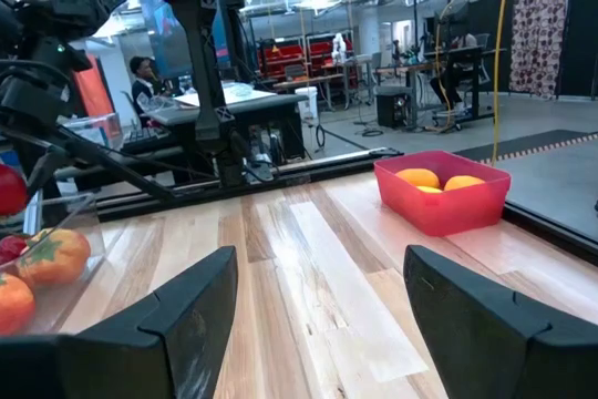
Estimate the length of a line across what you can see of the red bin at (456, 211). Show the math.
Physical size ≈ 18.4 cm
Edges: (385, 203), (510, 178)
Size in pixels = √((510 − 385)² + (203 − 178)²) = 127 px
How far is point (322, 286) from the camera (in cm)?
41.6
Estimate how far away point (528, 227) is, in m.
0.460
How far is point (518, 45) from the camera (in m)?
5.098
